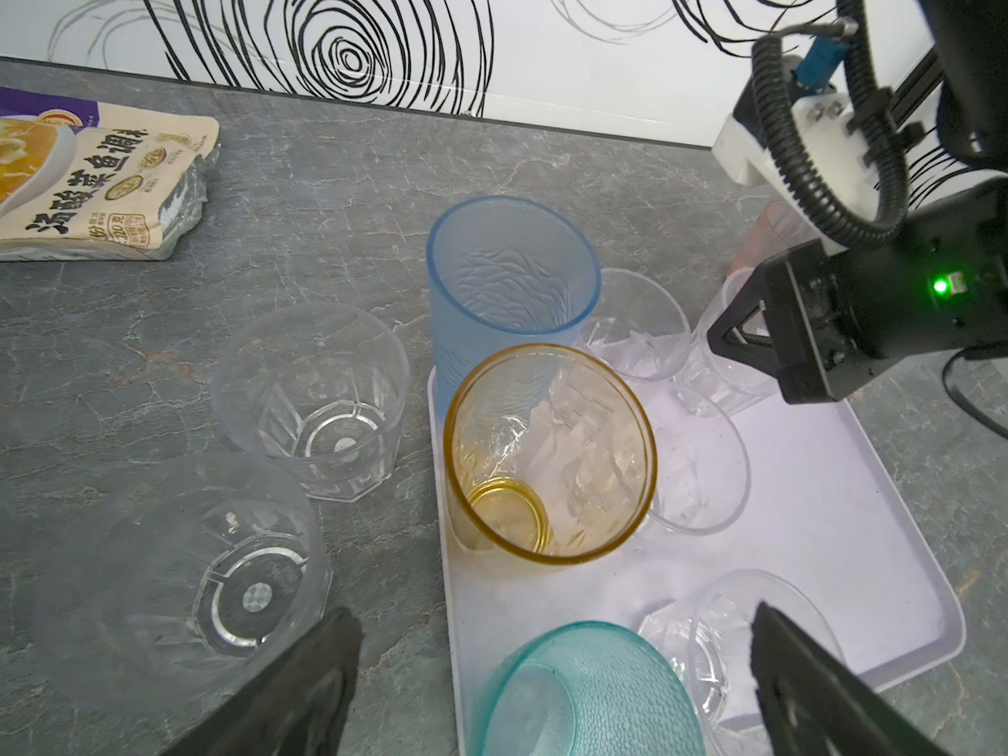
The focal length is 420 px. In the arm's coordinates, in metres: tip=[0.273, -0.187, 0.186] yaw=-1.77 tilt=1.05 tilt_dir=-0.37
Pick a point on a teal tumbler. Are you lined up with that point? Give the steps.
Teal tumbler: pixel (584, 694)
Going straight down, the gripper lands at: (469, 646)
Gap right in the picture ≈ 0.031 m
Gap up in the picture ≈ -0.016 m
Picture right, in the arm's axes = (cos(yaw), sin(yaw)) = (cos(-1.77), sin(-1.77)) = (-0.198, -0.980)
Picture up, in the arm's axes = (-sin(yaw), cos(yaw)) = (0.980, -0.198)
Move = gap right × picture right + gap up × picture up = 0.031 × (-0.198, -0.980) + (-0.016) × (0.980, -0.198) = (-0.022, -0.027) m
Target = tip + move = (0.273, -0.187) + (-0.022, -0.027) = (0.251, -0.214) m
Distance to move = √((-0.022)² + (-0.027)²) = 0.035 m
Lined up (within 0.02 m)? 0.035 ≥ 0.02, so no
